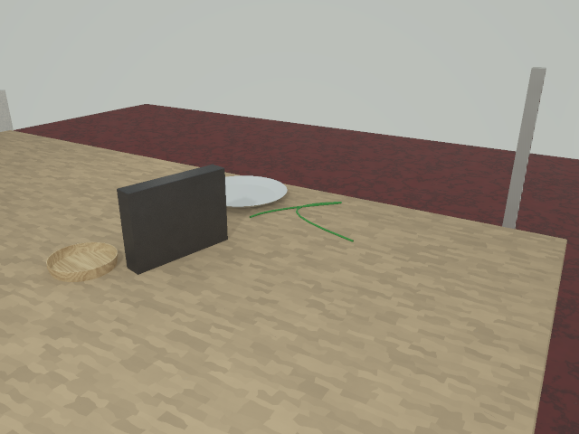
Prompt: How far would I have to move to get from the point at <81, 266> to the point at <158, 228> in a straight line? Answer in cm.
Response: 14.8

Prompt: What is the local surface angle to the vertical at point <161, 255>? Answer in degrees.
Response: 0

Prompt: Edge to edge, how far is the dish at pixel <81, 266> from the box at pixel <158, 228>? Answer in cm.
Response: 1.8

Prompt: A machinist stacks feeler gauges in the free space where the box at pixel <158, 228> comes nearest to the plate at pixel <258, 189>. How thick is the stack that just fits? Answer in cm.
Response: 11.0

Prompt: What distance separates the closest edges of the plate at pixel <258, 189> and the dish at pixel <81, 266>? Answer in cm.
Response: 25.5

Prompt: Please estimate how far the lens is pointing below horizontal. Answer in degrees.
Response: 22

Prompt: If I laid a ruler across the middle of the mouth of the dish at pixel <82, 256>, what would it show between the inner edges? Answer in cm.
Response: 10.7

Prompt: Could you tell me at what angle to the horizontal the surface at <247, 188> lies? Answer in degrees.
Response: 1

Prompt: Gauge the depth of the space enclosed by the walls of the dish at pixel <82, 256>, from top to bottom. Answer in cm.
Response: 1.7

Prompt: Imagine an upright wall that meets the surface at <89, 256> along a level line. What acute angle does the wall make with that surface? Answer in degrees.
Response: 89

